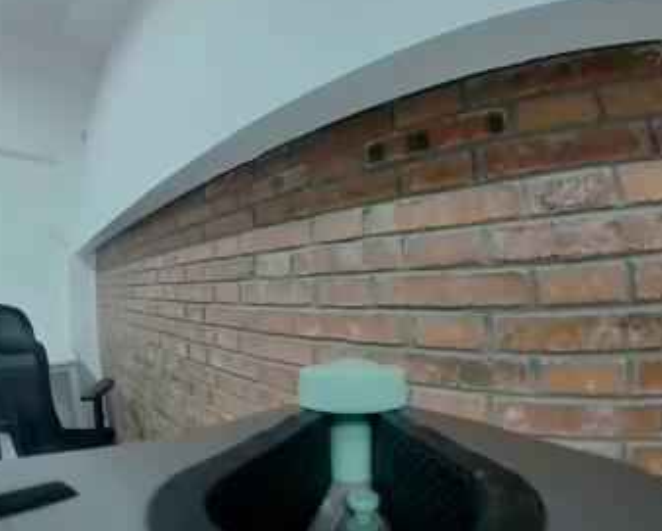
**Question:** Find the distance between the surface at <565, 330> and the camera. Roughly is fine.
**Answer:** approximately 30 centimeters

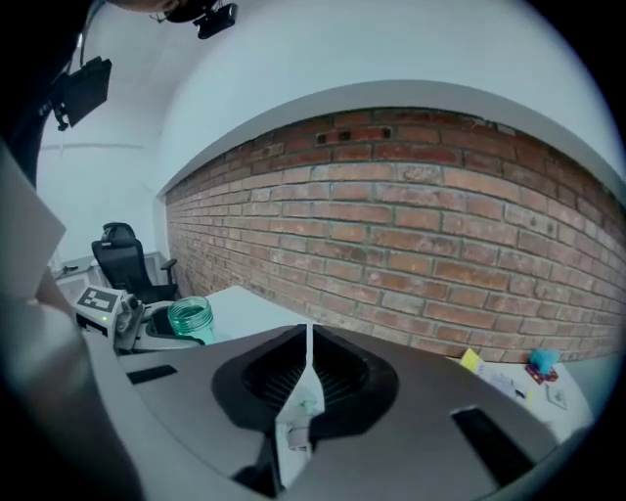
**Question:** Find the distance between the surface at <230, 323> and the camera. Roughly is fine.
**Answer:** approximately 47 centimeters

